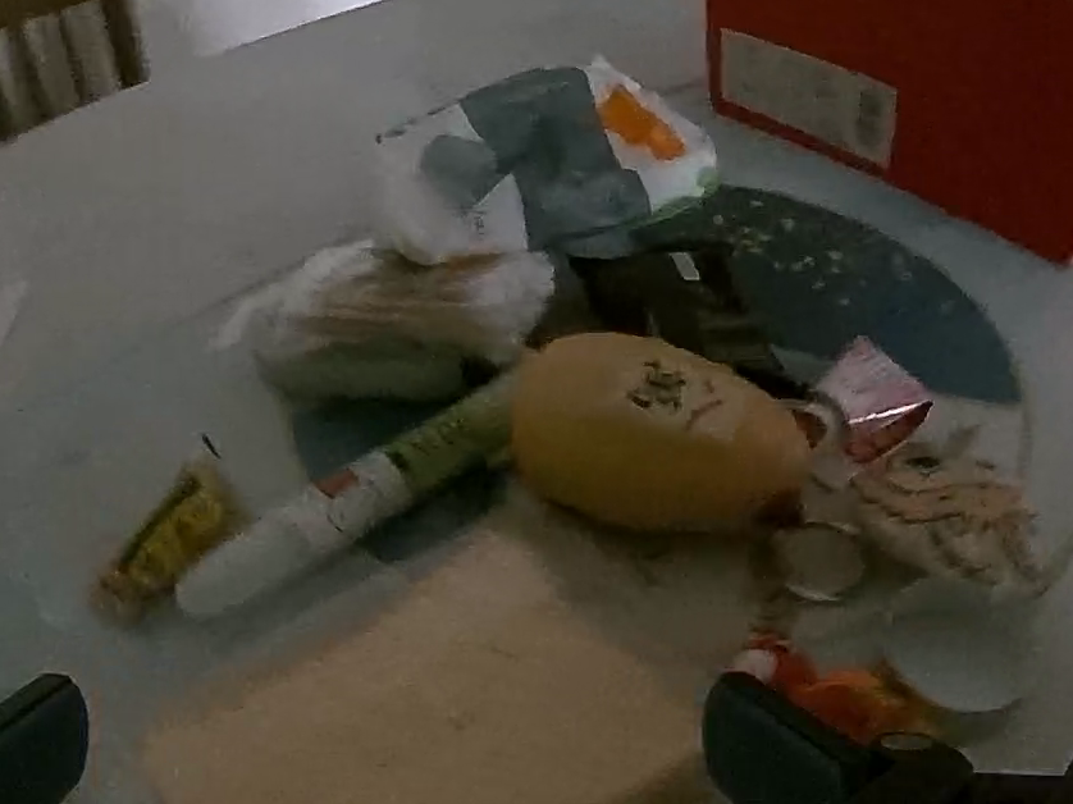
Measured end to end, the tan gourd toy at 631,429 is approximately 73 mm.
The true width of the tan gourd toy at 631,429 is 44 mm.
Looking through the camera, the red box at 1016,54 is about 284 mm away.
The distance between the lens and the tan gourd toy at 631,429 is 212 mm.
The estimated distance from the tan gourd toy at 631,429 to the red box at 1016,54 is 244 mm.
